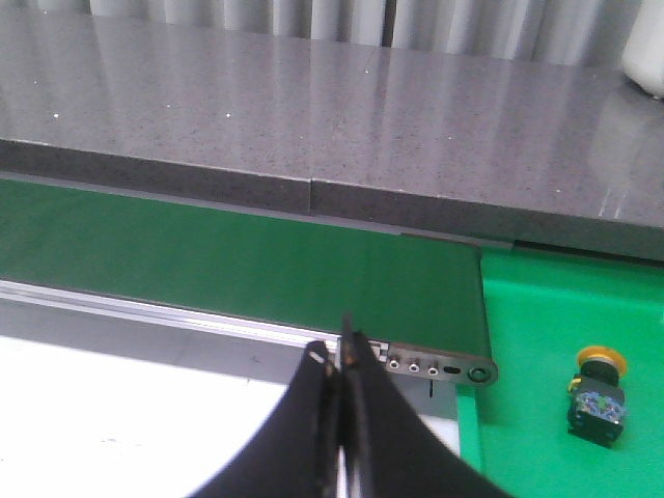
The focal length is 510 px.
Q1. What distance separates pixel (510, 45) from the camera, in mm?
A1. I'd say 1045 mm.

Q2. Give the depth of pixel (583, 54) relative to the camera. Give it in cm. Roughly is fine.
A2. That's 103 cm.

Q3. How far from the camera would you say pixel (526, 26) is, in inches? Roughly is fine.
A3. 40 in.

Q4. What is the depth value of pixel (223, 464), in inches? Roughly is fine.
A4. It's 15 in away.

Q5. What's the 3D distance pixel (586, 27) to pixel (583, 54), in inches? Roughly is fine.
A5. They're about 2 in apart.

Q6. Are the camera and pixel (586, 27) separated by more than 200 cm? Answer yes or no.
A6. No.

